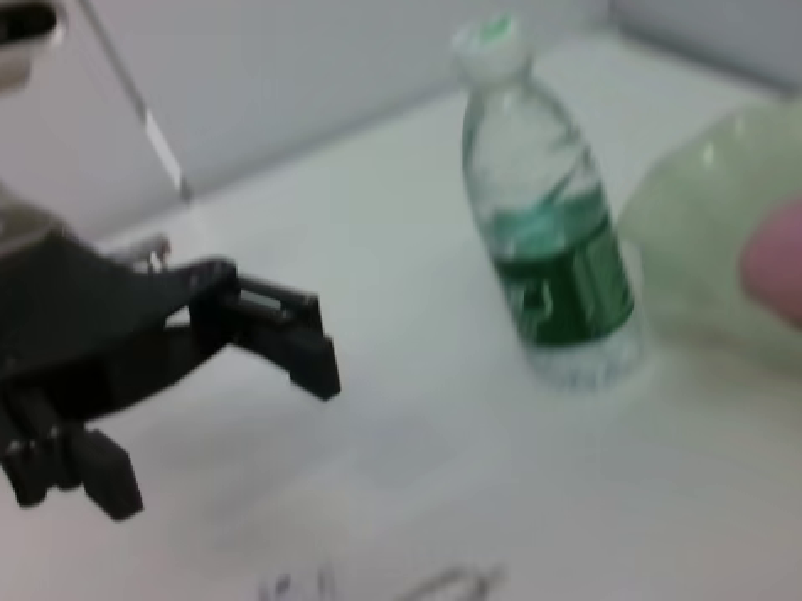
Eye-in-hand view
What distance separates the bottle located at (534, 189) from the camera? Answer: It's about 43.1 centimeters away.
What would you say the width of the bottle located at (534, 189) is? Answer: It measures about 5.6 centimeters.
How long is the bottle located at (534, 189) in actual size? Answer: Roughly 17.4 centimeters at its longest.
